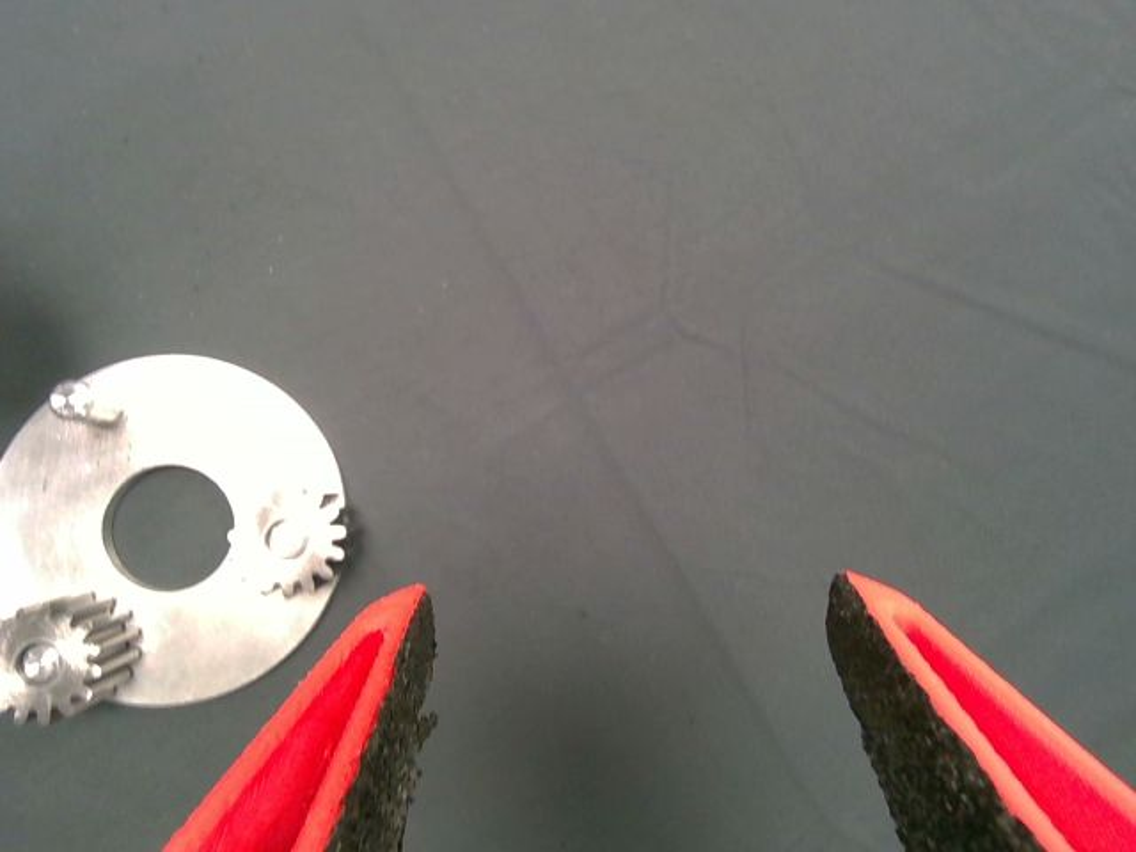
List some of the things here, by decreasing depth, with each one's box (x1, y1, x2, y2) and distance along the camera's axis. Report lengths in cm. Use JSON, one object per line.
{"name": "round metal plate", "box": [0, 355, 343, 706], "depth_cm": 26.6}
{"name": "small metal gear", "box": [252, 490, 348, 598], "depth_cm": 25.9}
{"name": "small metal gear", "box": [0, 593, 142, 726], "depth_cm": 23.7}

